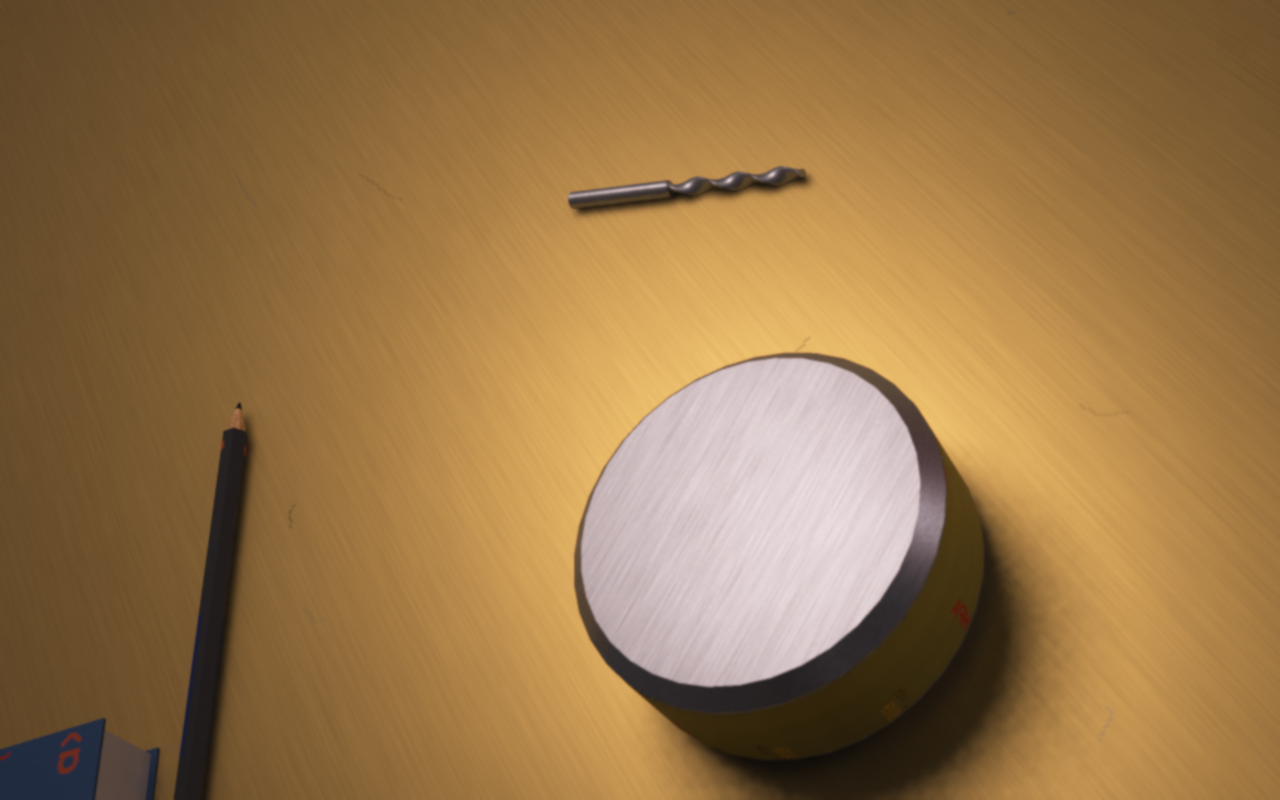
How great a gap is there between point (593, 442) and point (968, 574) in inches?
4.60

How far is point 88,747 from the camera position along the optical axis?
1.387ft

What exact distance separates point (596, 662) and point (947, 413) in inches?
3.92

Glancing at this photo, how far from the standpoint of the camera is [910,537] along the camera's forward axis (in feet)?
1.091

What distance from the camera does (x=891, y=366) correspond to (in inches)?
15.75

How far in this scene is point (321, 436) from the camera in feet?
1.563

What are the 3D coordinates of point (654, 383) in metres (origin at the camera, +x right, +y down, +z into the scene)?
(0.004, -0.004, 0.431)

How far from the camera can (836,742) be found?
0.348 meters

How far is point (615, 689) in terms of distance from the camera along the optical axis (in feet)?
1.272

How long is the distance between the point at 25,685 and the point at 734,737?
23.4cm

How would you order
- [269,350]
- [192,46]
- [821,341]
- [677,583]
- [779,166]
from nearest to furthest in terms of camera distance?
1. [677,583]
2. [821,341]
3. [779,166]
4. [269,350]
5. [192,46]

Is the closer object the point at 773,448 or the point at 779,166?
the point at 773,448

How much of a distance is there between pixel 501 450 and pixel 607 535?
8.3 centimetres

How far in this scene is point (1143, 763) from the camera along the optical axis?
324 millimetres

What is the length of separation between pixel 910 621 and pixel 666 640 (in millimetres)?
50

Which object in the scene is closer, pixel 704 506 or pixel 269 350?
pixel 704 506

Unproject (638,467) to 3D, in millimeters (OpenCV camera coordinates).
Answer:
(0, 15, 373)

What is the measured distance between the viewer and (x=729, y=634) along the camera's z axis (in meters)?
0.340

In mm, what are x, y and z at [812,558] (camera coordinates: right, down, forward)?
(35, 32, 340)

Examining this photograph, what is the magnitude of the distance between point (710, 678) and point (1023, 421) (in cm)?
9.6

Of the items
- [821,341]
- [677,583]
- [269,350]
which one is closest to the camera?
[677,583]

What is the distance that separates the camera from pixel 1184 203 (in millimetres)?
387

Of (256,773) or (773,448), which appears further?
(256,773)
